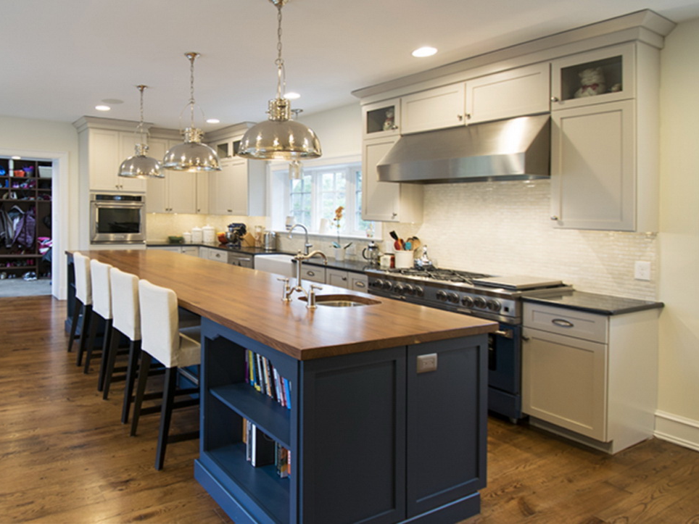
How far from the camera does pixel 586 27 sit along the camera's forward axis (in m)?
3.35

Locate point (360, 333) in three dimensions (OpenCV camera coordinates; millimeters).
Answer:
(42, 284, 2181)

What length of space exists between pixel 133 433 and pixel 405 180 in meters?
2.71

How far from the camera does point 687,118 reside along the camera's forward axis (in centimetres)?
323

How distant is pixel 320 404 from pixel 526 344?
6.45 feet

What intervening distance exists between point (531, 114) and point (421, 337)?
7.23 ft

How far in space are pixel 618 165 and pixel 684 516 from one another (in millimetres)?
1898

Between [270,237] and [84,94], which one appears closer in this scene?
[84,94]

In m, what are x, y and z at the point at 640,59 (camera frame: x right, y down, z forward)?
(1.70, -1.18, 3.18)

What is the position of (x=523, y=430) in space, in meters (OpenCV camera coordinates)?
(1.12, 1.09, 3.51)

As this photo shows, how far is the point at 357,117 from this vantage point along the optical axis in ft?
19.4

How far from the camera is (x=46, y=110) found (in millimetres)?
6789

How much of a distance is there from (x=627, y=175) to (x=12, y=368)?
16.1 feet

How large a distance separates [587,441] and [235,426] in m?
2.07

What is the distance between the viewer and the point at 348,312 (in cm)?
266

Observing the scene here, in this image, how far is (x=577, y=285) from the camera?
3796 millimetres

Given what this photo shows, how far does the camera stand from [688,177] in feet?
10.6

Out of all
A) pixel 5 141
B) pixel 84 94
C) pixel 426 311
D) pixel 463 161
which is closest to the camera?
pixel 426 311

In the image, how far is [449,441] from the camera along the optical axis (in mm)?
2340

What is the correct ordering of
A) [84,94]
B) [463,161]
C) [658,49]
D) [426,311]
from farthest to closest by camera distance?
[84,94], [463,161], [658,49], [426,311]

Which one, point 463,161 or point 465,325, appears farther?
point 463,161

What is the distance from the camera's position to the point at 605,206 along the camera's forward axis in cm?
332

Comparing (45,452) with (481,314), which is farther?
(481,314)
